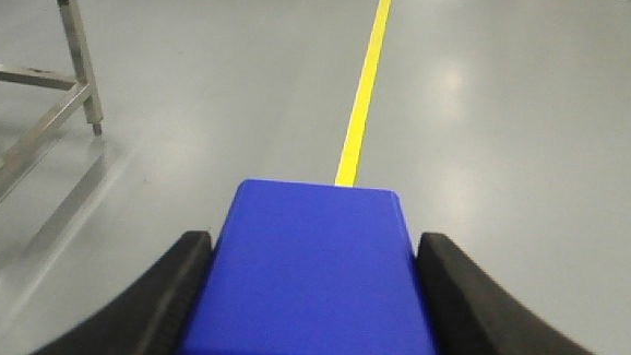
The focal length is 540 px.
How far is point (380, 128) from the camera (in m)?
1.878
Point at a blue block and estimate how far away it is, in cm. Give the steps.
Position in the image: (309, 324)
Endpoints: (200, 298), (420, 298)
Size in the image = 420 - 200 = 220 px
Actual size ≈ 5.0 cm
Distance from the camera = focal length * actual size / size in the image = 540 * 5.0 / 220 = 12.3 cm
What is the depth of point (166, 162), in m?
1.661
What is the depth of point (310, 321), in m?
0.114
